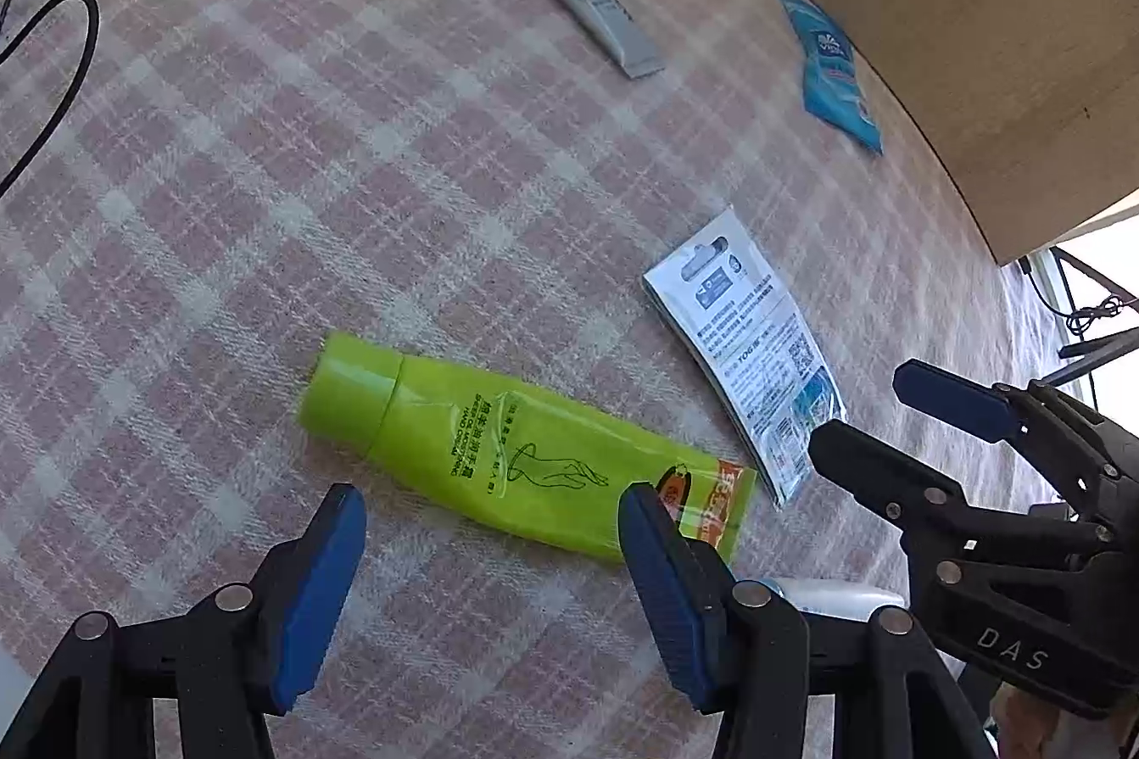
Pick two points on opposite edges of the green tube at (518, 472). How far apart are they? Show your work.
Physical span ≈ 3.7 cm
Opposite edges: (498, 530), (548, 391)
Apparent span = √((548 - 498)² + (530 - 391)²) = 148 px
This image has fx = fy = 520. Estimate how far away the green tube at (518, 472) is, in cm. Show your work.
Depth = focal length · physical span / apparent span = 520 · 3.7 / 148 = 13.0 cm
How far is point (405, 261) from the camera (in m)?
0.14
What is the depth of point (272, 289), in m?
0.13
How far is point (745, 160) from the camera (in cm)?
18.2
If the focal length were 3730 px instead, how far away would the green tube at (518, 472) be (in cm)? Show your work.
Depth = focal length · physical span / apparent span = 3730 · 3.7 / 148 = 93.2 cm
